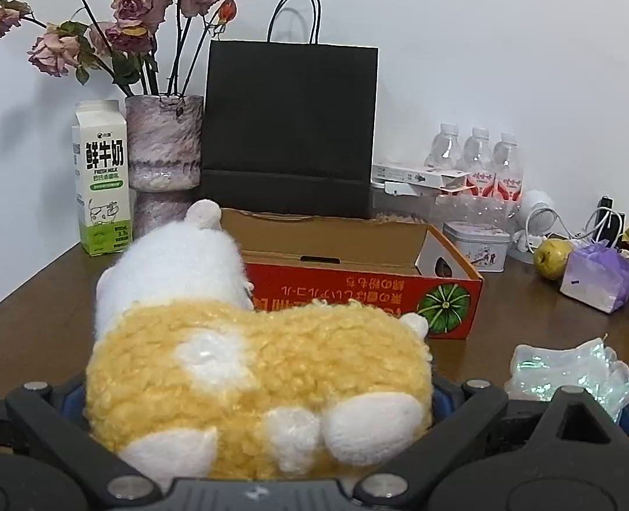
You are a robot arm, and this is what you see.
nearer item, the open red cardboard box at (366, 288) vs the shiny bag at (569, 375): The shiny bag.
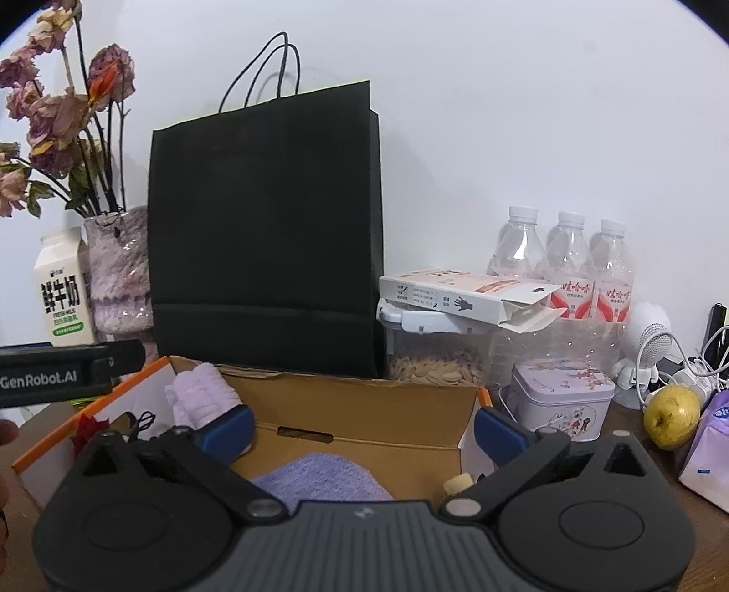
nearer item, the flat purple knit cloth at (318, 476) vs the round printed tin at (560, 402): The flat purple knit cloth.
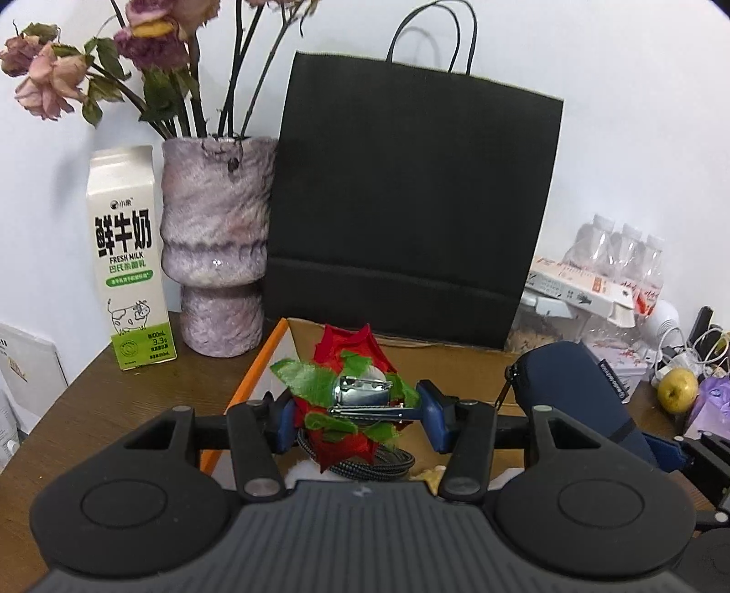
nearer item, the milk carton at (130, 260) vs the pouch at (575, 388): The pouch.
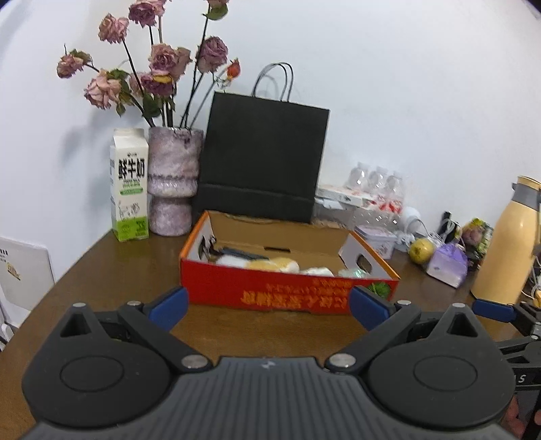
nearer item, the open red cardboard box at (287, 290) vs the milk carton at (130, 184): The open red cardboard box.
